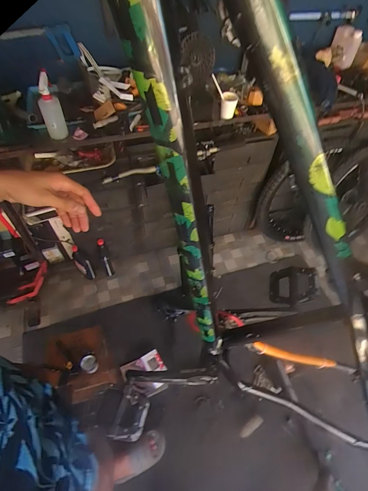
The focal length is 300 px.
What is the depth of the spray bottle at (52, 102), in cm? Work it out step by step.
Opposite edges: (41, 69), (65, 138)
Real size ≈ 27.0 cm
Size in pixels = √((65 - 41)² + (138 - 69)²) = 73 px
Distance = focal length × real size / size in pixels = 300 × 27.0 / 73 = 111.0 cm
